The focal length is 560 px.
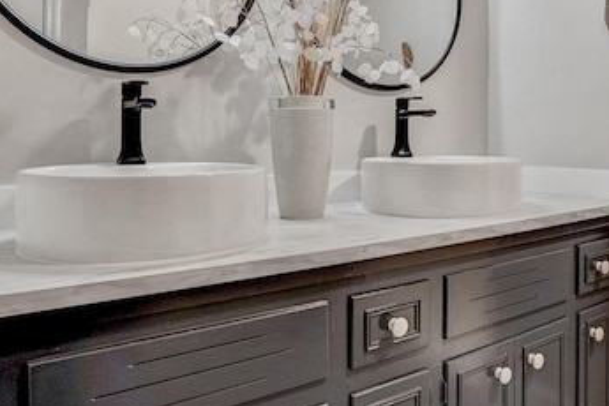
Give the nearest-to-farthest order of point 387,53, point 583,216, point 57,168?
1. point 57,168
2. point 583,216
3. point 387,53

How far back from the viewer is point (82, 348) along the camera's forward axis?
2.81 ft

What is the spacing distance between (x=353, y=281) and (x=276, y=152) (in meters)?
0.46

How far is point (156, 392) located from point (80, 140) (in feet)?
2.35

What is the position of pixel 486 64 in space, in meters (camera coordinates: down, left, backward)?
(-0.55, -0.72, -2.09)

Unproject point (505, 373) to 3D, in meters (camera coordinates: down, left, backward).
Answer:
(0.41, -0.50, -1.36)

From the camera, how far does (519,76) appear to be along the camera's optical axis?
6.44 feet

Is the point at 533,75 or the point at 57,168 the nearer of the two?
the point at 57,168

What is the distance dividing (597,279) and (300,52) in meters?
1.09

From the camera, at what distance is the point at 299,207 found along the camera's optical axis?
141cm

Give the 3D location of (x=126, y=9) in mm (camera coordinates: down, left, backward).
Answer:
(-481, 434, -1409)

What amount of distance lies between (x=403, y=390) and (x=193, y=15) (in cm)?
106

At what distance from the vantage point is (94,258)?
0.93 m

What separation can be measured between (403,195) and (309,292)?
46 centimetres

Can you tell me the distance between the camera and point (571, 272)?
1.52 metres

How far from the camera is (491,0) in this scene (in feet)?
6.78

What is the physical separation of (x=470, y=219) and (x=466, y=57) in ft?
3.14

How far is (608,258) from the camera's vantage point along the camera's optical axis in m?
1.63

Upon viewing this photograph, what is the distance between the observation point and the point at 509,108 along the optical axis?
2015mm

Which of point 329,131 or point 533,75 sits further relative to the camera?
point 533,75

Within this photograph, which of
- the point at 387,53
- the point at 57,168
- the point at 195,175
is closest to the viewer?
the point at 195,175

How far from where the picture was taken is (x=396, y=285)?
3.82 ft
